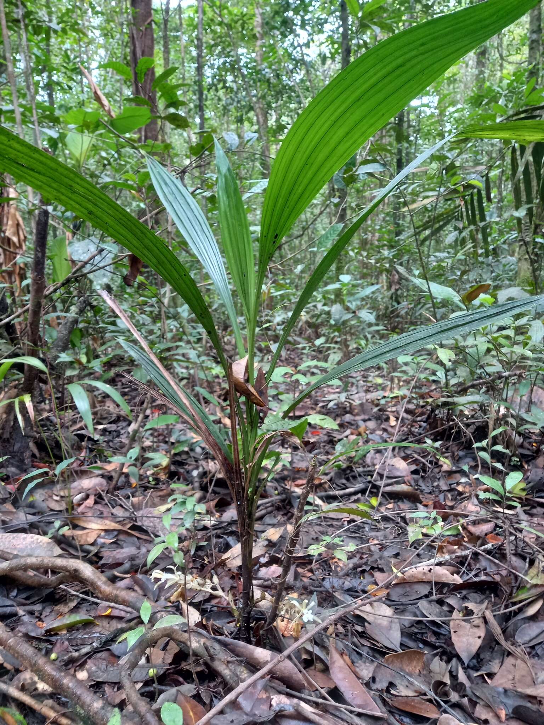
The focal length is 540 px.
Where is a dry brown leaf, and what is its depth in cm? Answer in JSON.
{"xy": [350, 684], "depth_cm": 77.2}
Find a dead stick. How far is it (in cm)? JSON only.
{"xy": [292, 542], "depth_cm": 73.0}
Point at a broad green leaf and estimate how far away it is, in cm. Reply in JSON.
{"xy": [194, 234], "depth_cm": 75.5}
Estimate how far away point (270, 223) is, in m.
0.701
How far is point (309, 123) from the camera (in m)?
0.632
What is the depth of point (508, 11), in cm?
54.3
